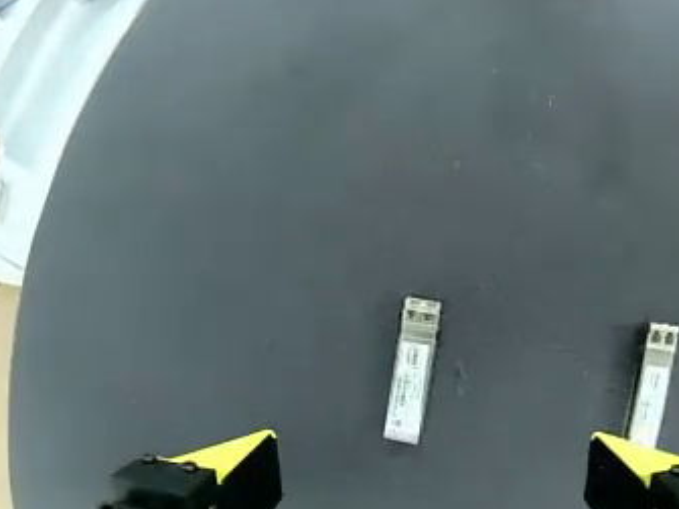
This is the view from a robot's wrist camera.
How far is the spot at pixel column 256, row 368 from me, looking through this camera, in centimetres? 18.0 cm
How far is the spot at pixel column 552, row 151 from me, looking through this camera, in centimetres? 16.4 cm
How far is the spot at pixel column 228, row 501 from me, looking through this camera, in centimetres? 7.9 cm
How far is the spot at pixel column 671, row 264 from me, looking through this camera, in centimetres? 13.8 cm
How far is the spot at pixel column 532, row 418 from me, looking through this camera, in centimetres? 14.3 cm
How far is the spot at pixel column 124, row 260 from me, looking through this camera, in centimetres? 21.7 cm
